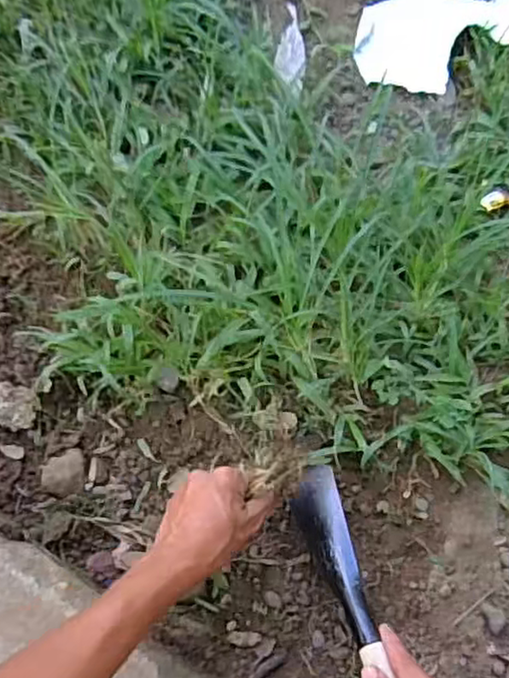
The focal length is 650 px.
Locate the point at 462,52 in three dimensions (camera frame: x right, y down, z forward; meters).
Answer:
(0.231, -0.300, 0.752)

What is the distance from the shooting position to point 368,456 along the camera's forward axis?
57.9 cm

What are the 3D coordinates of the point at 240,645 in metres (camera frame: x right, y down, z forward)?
(-0.013, 0.270, 0.535)

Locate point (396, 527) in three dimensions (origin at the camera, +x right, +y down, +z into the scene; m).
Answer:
(0.134, 0.179, 0.577)

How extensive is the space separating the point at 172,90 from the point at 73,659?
58.3 cm

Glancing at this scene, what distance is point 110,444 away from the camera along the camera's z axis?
2.057ft

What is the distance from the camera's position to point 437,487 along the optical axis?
23.28 inches

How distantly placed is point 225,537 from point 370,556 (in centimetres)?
17.4

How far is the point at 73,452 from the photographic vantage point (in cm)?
61.3

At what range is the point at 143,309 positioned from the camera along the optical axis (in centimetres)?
63.5

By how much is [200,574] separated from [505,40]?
0.671 metres

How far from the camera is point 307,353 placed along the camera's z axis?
0.609 metres

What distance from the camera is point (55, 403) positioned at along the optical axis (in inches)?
24.91

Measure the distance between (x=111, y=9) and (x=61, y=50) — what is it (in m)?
0.076

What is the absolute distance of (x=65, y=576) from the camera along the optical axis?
0.509m

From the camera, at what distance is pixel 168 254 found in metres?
0.631
